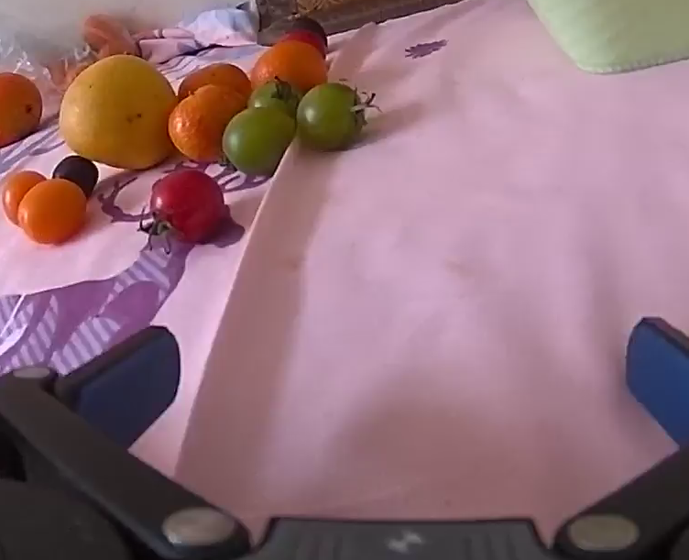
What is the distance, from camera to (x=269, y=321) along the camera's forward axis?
0.20m

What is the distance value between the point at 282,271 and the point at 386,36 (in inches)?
9.27

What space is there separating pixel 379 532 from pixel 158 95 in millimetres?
296

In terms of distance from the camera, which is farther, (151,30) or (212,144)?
(151,30)

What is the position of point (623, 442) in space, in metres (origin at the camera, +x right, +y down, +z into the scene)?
(0.057, 0.035, 0.131)

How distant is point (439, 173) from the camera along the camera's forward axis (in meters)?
0.24

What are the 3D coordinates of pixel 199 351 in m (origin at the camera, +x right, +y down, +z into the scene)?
(-0.043, 0.022, 0.201)

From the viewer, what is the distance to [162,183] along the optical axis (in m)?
0.25

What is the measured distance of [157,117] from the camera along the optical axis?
12.47 inches

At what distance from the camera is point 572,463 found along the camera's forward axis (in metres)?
0.13

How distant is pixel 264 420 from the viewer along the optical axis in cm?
17.2

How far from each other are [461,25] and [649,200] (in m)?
0.23

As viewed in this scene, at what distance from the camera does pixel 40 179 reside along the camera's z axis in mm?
320

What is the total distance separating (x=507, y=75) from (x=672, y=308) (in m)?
0.17

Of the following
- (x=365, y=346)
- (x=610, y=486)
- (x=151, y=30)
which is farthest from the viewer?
(x=151, y=30)

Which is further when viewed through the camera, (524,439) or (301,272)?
(301,272)

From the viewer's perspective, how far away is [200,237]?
0.834 feet

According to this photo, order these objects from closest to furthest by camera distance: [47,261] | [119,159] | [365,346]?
[365,346] → [47,261] → [119,159]

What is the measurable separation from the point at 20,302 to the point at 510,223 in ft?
0.65

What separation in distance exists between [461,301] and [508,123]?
10.0 centimetres

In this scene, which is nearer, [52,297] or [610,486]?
[610,486]

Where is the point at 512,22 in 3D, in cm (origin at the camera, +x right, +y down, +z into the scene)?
(9.3, -14.2, 35.3)

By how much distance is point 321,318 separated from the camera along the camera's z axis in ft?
0.65
